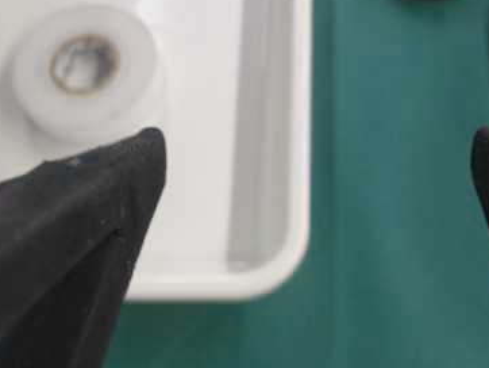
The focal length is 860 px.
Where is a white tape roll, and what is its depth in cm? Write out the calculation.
Position in the image: (88, 73)
Edge pixels: (14, 90), (159, 61)
Apparent size = sqrt((159 - 14)^2 + (90 - 61)^2) = 148 px
Physical size ≈ 7.6 cm
Distance from the camera = focal length * physical size / apparent size = 860 * 7.6 / 148 = 44.2 cm
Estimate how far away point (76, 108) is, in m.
0.437
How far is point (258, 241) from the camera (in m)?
0.420
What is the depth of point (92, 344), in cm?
13.1
